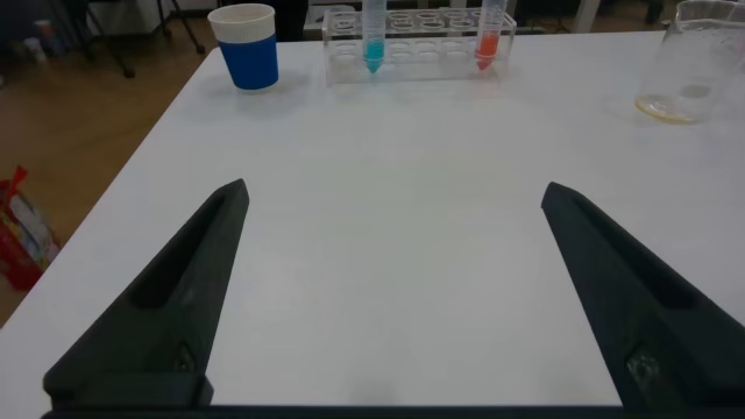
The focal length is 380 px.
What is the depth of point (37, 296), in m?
0.268
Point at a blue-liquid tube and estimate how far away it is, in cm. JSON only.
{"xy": [374, 45], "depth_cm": 47.3}
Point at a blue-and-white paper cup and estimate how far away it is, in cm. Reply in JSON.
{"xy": [239, 38], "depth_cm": 42.8}
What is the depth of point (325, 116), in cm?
43.9
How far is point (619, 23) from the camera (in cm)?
275.8
